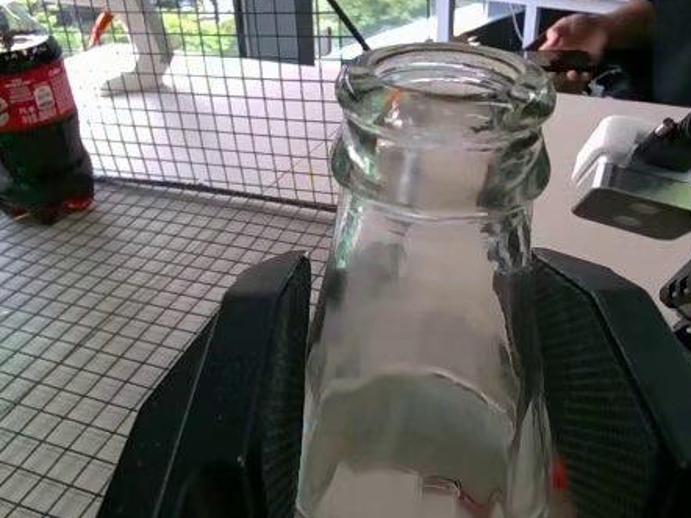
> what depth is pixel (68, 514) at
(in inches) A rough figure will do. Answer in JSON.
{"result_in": 9}
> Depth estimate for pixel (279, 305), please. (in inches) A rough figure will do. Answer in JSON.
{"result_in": 3}
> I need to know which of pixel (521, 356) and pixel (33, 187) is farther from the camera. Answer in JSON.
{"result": "pixel (33, 187)"}
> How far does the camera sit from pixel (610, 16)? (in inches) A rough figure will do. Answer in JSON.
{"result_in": 39}
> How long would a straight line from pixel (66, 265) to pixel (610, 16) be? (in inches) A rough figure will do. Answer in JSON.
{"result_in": 37}
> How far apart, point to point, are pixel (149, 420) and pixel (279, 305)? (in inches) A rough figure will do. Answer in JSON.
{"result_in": 1}
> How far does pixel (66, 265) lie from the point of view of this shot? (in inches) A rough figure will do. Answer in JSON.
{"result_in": 14}
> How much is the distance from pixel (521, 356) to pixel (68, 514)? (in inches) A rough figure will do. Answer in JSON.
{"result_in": 8}
